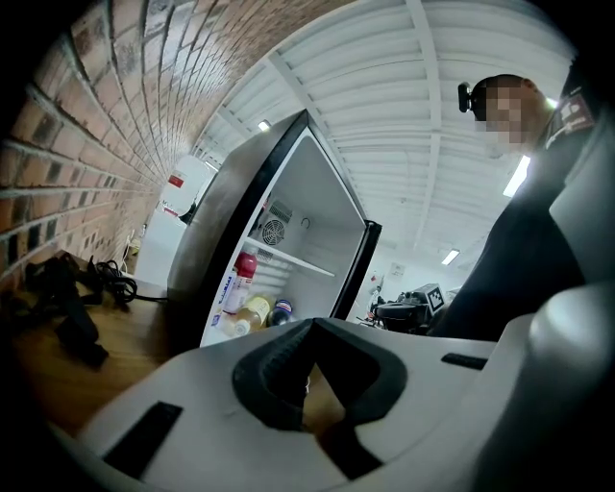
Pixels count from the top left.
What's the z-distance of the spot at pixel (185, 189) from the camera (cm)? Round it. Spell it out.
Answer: eighty-one centimetres
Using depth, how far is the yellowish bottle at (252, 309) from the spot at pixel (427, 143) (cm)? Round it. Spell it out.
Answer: two hundred thirty-nine centimetres
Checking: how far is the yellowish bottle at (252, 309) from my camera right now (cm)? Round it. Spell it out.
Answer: twenty-nine centimetres
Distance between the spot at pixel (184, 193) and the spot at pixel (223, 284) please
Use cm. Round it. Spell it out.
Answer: one hundred ten centimetres
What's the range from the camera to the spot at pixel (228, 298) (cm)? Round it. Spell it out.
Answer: thirty-two centimetres
